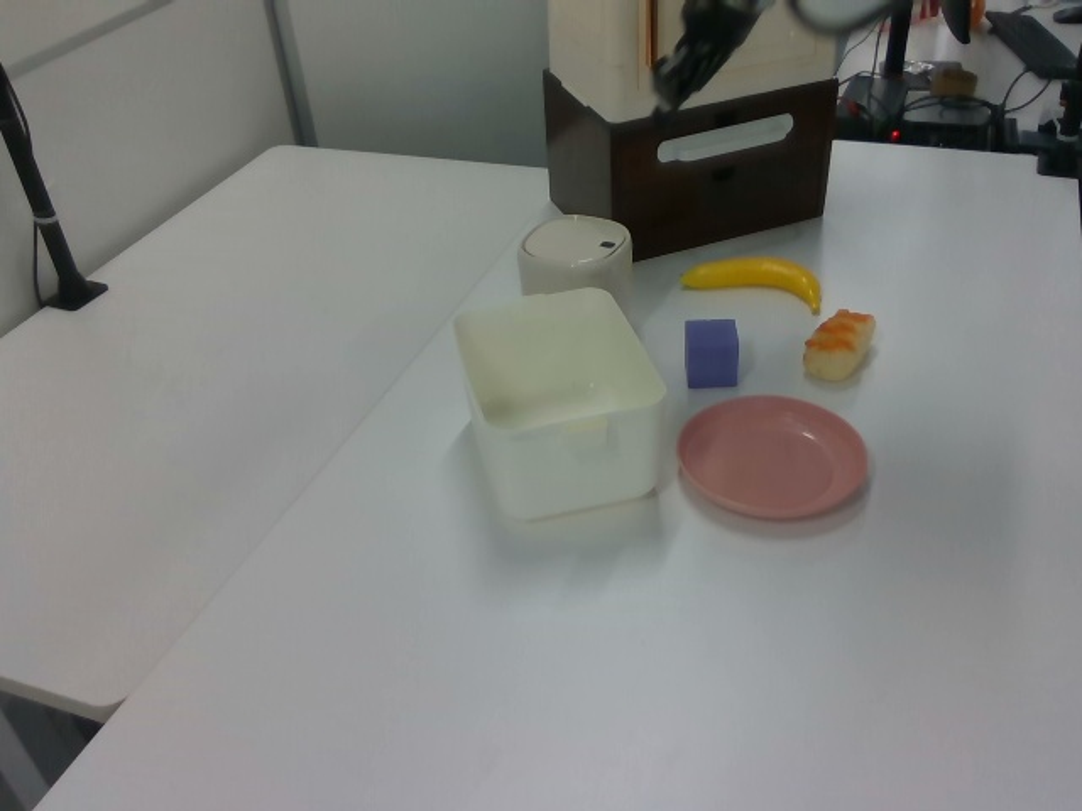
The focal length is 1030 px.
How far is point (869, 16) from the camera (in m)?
0.887
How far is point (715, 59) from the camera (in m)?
1.105
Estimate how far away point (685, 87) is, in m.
1.118
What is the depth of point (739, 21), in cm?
103.5
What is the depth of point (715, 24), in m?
1.040
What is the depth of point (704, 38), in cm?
105.4
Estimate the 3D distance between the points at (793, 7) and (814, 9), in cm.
2.7
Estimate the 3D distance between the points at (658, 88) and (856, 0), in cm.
28.6
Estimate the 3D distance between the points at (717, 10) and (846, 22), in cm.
17.3
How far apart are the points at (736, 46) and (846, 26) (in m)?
0.183
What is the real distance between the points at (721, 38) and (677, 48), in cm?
4.8
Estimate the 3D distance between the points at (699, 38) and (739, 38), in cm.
4.1
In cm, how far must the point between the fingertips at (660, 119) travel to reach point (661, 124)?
1.1
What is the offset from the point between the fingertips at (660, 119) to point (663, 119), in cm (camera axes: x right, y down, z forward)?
0.2, 0.4, -1.4
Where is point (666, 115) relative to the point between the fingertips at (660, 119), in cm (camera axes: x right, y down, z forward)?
0.6, 0.1, -1.7
